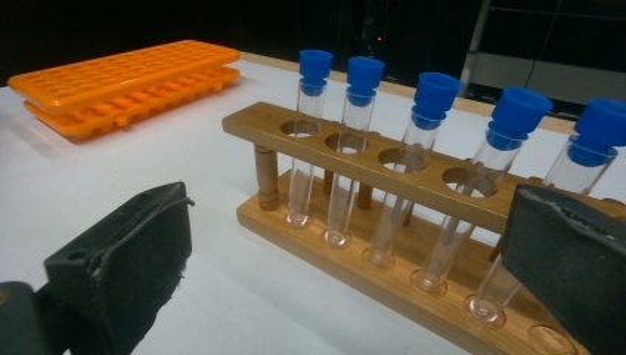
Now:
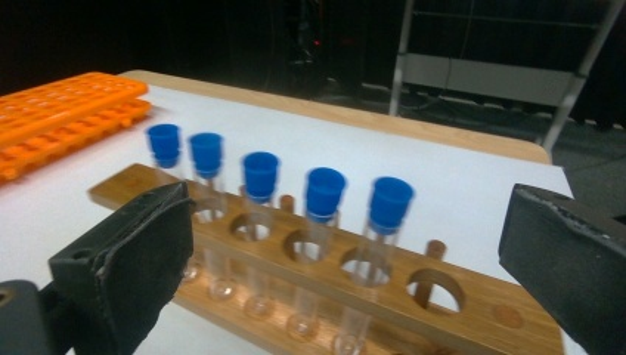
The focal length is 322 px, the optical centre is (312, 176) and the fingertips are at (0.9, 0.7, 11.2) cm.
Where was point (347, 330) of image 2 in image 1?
[482, 294]
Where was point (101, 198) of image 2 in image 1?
[236, 127]
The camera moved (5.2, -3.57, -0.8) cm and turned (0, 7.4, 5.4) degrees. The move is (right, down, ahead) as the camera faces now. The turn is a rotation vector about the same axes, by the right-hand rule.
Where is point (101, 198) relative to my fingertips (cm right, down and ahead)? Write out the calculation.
In image 1: (236, 127)
Lens distortion: small
Without the rotation = (236, 127) rotated by (0, -7.4, -5.4) degrees = (186, 135)
Parallax in x = 186 - 101 = 85 px
Pixels from centre = 186 - 312 = -126 px
Depth = (focal length × move right - pixels from centre × move ahead) / parallax = (322 × 5.2 - (-126) × (-0.8)) / 85 = (1674.4 - 100.8) / 85 = 1573.6 / 85 = 18.5 cm
Right of the camera ≈ -12.3 cm
Down from the camera ≈ 1.3 cm
From the fingertips = (right, down, depth) - fingertips = (-12.3, 1.3, 18.5) - (0.9, 0.7, 11.2) = (-13.2, 0.6, 7.3) cm
Is that point where the fingertips would close? no
